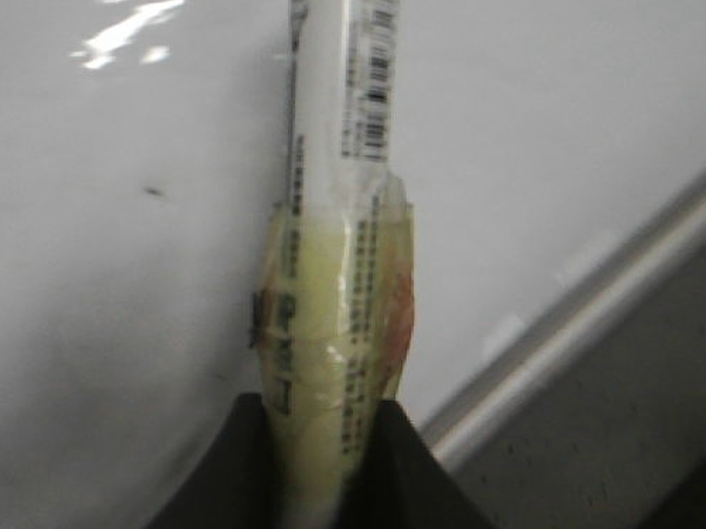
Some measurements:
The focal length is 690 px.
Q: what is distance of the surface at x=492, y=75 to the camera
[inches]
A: Maybe 6.1 in.
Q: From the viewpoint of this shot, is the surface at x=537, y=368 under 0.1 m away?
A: no
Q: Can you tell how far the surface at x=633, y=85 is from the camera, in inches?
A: I'd say 6.5 in.
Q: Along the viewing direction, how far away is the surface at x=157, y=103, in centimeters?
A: That's 13.2 cm.
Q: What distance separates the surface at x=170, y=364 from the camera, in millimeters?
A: 153 mm, roughly.
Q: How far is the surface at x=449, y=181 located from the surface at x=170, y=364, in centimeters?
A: roughly 7.6 cm
